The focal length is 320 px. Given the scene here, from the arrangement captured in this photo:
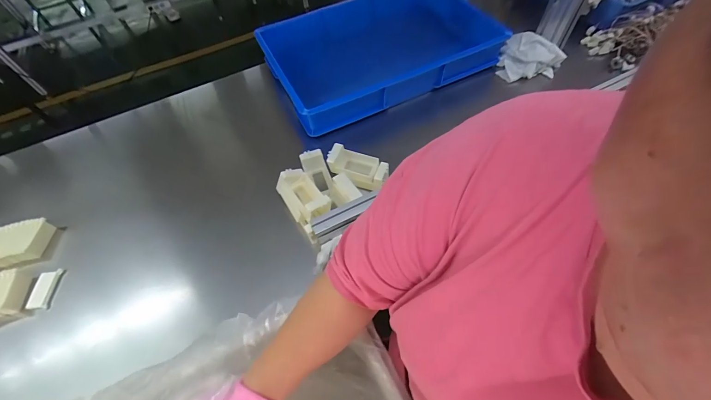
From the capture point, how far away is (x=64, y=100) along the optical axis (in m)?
2.106

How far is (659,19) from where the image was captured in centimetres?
86.4

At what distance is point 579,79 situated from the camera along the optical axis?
2.963 feet

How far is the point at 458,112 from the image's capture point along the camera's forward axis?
974mm

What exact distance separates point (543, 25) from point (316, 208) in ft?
2.702

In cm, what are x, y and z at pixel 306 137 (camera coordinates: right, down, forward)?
(-12.7, -16.1, 82.0)

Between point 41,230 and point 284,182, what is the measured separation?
1.773ft

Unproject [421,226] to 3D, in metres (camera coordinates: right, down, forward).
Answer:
(0.051, 0.021, 0.245)

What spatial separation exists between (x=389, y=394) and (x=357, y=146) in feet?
2.038

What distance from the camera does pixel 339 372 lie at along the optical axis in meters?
0.460

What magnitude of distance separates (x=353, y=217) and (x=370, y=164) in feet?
0.688

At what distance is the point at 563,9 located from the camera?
817 mm

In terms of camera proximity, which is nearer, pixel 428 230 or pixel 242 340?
pixel 428 230

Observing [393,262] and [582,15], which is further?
[582,15]

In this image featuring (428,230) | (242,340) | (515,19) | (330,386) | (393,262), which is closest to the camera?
(428,230)

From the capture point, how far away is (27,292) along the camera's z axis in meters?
0.644

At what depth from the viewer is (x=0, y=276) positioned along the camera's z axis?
61.7cm

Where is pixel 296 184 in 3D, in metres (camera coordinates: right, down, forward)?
(-0.126, -0.032, 0.673)

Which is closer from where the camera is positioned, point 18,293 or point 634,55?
point 18,293

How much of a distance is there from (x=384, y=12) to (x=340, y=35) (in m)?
0.194

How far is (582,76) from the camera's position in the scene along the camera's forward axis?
2.972 feet

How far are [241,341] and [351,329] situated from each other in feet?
0.518

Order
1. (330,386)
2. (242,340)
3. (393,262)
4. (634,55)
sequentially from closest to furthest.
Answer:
1. (393,262)
2. (242,340)
3. (330,386)
4. (634,55)
